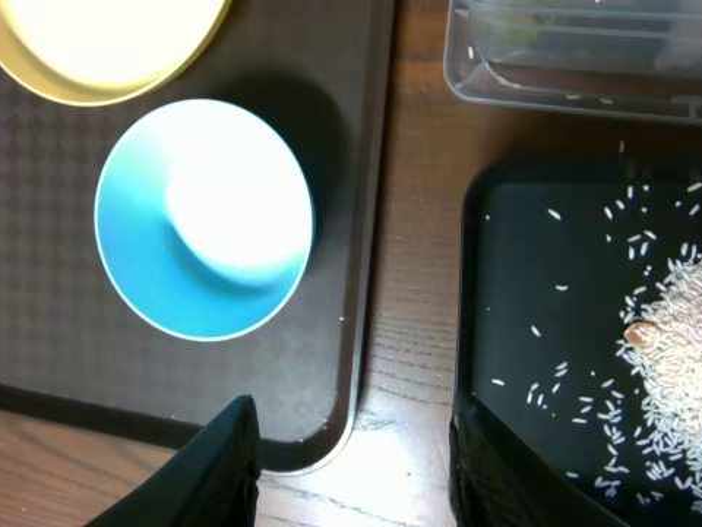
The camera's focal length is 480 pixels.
Q1. From the viewpoint of someone looking out from the camera, is the rice-strewn black tray near [533, 253] on their left or right?
A1. Right.

Q2. Say the light blue bowl near [205, 210] is blown rightward. Does it drift toward the middle or the edge of the image?
A2. The middle.

Q3. Bucketing x into two bins where bin 0 is the right half, which does the light blue bowl near [205, 210] fall in, column 0 or column 1?
A3. Column 1.

